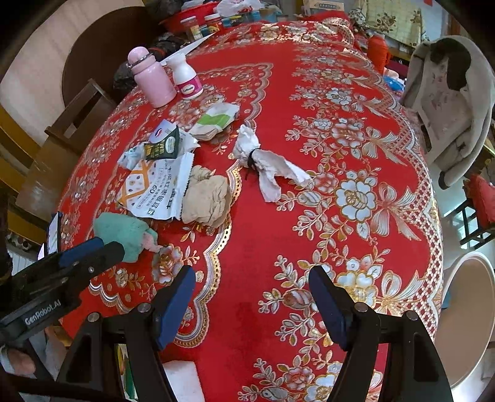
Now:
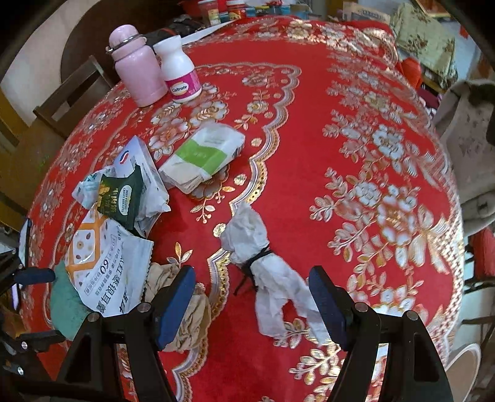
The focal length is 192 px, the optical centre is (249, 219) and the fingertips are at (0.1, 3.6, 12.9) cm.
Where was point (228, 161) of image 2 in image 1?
[231, 120]
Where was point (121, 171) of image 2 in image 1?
[158, 139]
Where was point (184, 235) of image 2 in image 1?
[209, 163]
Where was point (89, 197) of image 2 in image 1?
[132, 161]
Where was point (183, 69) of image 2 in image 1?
[189, 75]
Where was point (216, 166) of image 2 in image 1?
[225, 123]
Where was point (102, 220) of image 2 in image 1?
[149, 165]
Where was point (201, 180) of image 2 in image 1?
[217, 131]
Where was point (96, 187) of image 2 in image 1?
[137, 154]
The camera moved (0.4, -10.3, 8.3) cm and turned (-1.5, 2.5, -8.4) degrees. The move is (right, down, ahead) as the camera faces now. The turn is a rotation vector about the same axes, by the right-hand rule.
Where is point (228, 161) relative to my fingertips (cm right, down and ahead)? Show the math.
Same point in image 1: (231, 120)
Lens distortion: too large to triangulate
Estimated depth ≈ 16.6 cm
Right of the camera ≈ -1.9 cm
Down from the camera ≈ -5.2 cm
From the fingertips = (right, down, depth) − fingertips = (-1.9, -5.2, 16.6) − (0.1, 3.6, 12.9) = (-2.0, -8.8, 3.7) cm
Between the fingers? no
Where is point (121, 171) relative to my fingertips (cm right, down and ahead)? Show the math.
Same point in image 1: (158, 139)
Lens distortion: too large to triangulate
Estimated depth ≈ 17.1 cm
Right of the camera ≈ -14.0 cm
Down from the camera ≈ -5.3 cm
From the fingertips = (right, down, depth) − fingertips = (-14.0, -5.3, 17.1) − (0.1, 3.6, 12.9) = (-14.1, -8.9, 4.2) cm
Between the fingers? no
